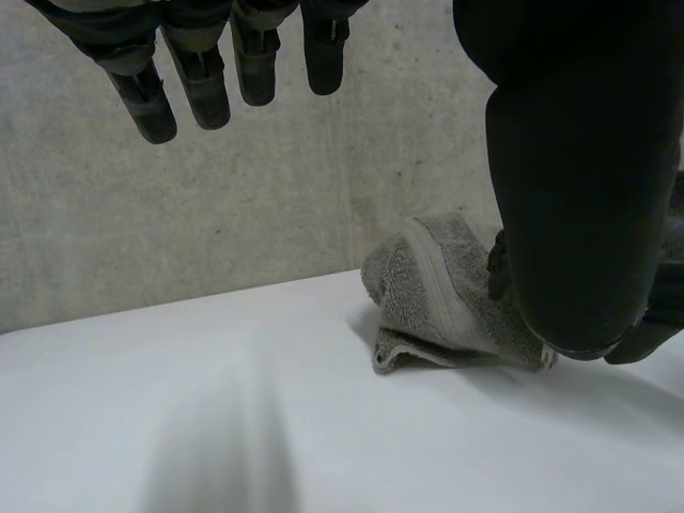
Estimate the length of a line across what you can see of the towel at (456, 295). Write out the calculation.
Actual span ≈ 15.4 cm
Edge pixels: (446, 215), (465, 366)
Span in the image = √((465 - 446)² + (366 - 215)²) = 152 px
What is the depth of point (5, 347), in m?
0.552
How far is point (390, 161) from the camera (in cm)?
70.4
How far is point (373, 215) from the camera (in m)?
0.717
